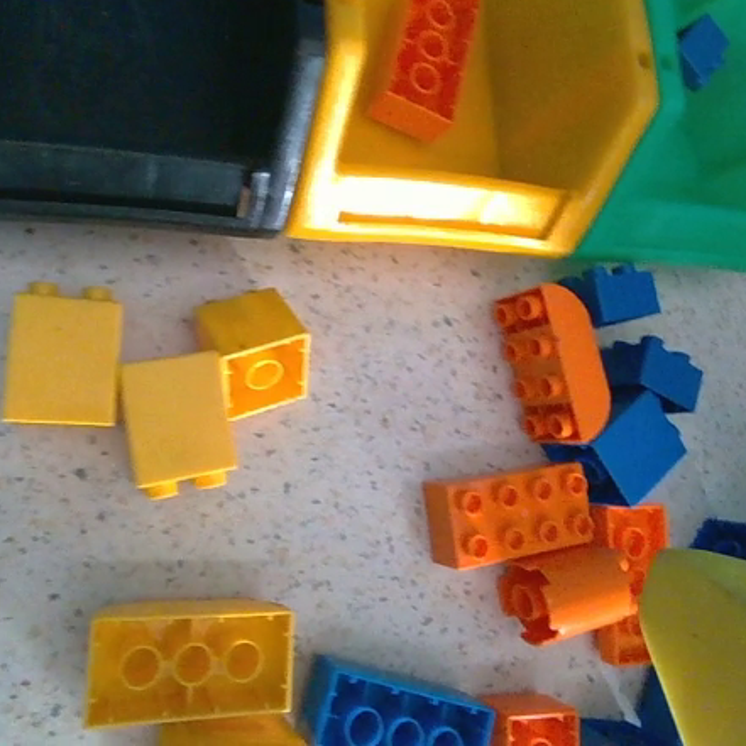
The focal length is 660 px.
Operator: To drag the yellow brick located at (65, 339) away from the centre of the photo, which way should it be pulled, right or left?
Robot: Left
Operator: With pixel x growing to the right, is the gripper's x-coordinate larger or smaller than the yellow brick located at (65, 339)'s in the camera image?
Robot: Larger
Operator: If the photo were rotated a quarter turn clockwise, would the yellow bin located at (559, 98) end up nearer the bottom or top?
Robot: Bottom
